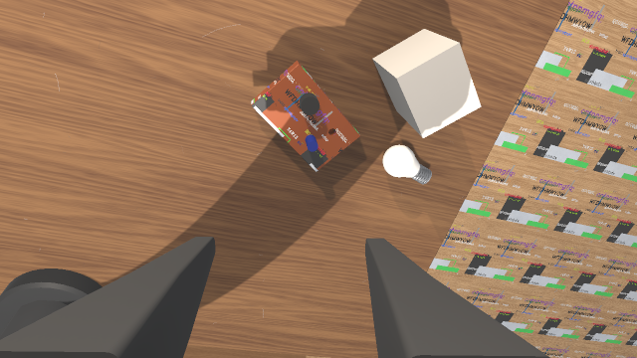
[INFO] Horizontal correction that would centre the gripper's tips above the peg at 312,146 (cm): 4
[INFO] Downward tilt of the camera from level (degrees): 61
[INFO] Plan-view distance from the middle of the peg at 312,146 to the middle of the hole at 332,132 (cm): 2
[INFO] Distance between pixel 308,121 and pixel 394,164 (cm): 8
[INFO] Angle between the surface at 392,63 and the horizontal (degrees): 90
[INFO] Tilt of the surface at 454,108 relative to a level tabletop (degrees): 0
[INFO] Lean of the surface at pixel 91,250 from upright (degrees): 90
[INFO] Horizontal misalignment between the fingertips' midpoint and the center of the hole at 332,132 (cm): 5
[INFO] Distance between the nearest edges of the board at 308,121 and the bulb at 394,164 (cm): 3
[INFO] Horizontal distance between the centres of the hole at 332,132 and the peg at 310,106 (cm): 3
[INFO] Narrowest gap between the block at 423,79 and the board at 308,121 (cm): 3
